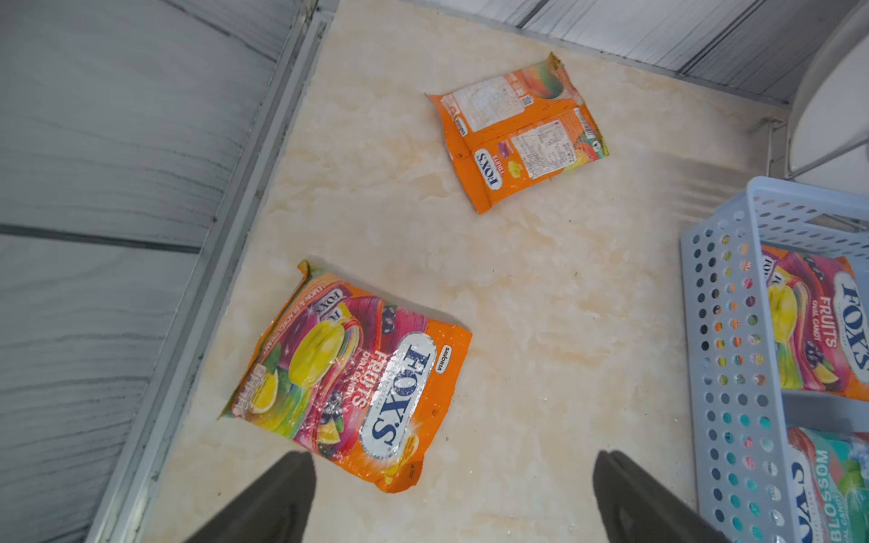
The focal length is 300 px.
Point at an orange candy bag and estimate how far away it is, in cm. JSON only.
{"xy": [348, 383], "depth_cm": 24.0}
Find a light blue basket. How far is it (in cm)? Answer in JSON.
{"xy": [740, 406], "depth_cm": 23.9}
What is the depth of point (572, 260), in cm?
31.1
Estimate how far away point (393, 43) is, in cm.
35.3
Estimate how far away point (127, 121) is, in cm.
22.5
